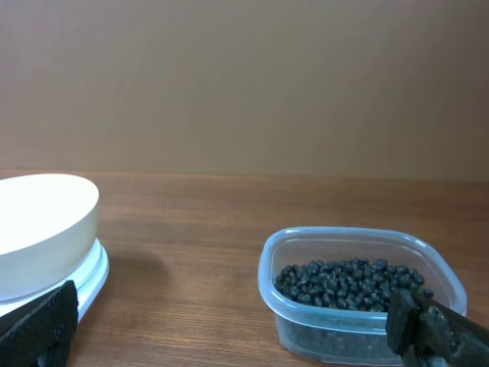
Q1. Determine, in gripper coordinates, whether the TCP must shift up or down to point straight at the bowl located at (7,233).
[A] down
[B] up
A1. A

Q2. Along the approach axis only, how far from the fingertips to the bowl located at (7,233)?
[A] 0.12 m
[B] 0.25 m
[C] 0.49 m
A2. B

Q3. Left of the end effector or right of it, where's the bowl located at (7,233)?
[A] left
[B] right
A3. A

